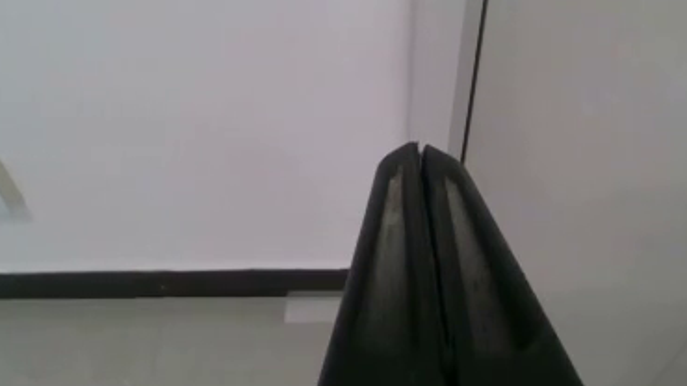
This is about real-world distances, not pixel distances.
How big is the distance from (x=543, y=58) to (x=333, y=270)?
585 millimetres

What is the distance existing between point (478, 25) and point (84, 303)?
781 mm

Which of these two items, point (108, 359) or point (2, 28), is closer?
point (2, 28)

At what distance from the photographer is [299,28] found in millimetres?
572

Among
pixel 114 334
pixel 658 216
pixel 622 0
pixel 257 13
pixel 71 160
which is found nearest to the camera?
pixel 622 0

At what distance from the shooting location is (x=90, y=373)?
0.815m

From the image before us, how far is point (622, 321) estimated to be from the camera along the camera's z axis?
480mm

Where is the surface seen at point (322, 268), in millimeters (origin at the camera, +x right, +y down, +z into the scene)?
(-30, 104, 841)

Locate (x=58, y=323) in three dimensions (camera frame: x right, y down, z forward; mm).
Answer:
(-399, 184, 862)

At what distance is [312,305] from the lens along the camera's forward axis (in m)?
0.873

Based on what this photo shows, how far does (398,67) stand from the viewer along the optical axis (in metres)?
0.599

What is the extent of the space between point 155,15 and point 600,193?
1.389ft

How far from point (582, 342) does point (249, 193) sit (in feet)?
1.345

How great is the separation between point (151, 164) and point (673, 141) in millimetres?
547

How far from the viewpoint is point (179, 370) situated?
815mm

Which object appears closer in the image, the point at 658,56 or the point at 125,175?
the point at 658,56

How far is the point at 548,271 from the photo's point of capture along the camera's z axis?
0.424 meters

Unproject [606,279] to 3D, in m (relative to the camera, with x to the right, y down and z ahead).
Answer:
(0.191, 0.063, 0.432)

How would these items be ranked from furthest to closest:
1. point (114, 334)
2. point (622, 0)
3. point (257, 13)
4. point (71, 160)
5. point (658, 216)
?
point (114, 334) → point (71, 160) → point (257, 13) → point (658, 216) → point (622, 0)

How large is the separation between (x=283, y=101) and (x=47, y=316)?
1.654ft

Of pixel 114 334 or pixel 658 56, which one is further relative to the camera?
pixel 114 334

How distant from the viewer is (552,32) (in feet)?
0.915

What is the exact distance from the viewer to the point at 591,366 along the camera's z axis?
54.0 centimetres
